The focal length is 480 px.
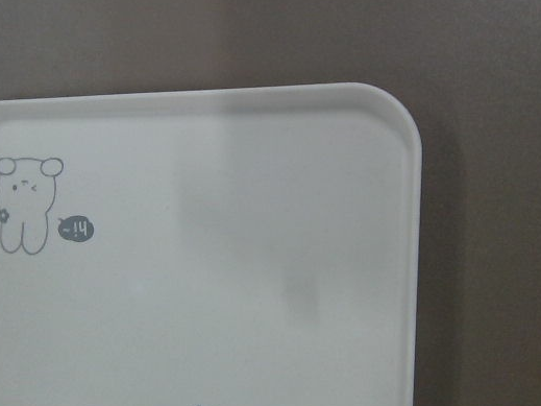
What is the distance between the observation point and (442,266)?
218mm

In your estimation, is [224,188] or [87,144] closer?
[224,188]

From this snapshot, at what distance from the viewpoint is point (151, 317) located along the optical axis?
277 millimetres

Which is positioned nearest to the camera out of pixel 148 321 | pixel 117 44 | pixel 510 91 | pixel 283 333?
pixel 510 91

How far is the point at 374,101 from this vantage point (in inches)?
8.82

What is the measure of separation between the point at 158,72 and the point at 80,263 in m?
0.13

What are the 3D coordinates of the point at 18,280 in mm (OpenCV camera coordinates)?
(-167, 51, 321)

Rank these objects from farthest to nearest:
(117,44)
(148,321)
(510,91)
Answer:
(117,44) → (148,321) → (510,91)

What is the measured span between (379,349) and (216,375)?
0.09 m

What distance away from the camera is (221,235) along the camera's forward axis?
0.26 meters

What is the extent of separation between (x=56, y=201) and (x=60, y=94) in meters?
0.07

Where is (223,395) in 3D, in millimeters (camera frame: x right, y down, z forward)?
(-25, 100, 256)

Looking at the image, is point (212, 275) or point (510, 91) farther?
point (212, 275)

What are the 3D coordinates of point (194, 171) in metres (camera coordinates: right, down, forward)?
(-0.043, -0.018, 0.271)

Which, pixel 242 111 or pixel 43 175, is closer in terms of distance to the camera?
pixel 242 111

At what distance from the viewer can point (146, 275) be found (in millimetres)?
279

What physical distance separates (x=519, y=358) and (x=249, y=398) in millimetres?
129

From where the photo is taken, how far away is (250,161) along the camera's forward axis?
25.8 centimetres

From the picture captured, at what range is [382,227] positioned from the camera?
0.748ft

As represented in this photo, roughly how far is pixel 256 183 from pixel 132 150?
0.09 meters

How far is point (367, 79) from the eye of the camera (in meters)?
0.24

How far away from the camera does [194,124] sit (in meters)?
0.27

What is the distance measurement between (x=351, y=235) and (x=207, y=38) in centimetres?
14.0
